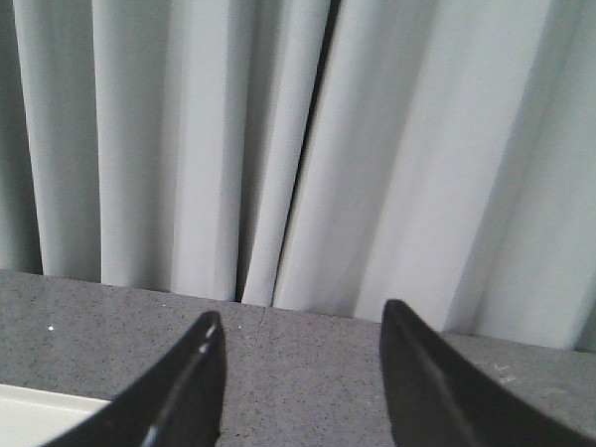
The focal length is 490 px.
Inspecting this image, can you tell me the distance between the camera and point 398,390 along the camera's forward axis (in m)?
0.098

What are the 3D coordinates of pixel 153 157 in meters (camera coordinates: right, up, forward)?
(-0.186, 0.085, 0.628)

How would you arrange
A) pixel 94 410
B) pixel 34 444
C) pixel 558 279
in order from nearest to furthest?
pixel 34 444 → pixel 94 410 → pixel 558 279

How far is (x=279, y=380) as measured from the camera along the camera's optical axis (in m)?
0.557

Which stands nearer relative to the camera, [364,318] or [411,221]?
[411,221]

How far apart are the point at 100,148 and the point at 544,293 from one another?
1.980ft

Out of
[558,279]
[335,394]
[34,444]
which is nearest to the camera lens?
[34,444]

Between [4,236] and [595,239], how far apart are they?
0.772 meters

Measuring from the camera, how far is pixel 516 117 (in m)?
0.545

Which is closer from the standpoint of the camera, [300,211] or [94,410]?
[94,410]

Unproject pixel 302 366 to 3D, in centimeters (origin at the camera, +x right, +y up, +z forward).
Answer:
(0.5, -16.7, 58.2)

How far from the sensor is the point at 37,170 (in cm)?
62.2

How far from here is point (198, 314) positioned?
2.113ft

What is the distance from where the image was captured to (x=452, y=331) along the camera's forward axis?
0.687 meters

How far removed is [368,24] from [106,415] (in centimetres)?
51.7

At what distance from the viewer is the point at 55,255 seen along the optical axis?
685 mm

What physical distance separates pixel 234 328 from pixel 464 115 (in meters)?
0.381

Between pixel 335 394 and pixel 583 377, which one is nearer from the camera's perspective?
pixel 335 394

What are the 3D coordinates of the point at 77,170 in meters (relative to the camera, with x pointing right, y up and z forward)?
(-0.290, 0.070, 0.647)

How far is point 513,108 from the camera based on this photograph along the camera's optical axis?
54.0 centimetres

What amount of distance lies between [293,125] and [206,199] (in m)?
0.148

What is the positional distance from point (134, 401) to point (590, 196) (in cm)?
65.2

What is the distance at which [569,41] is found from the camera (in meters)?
0.548
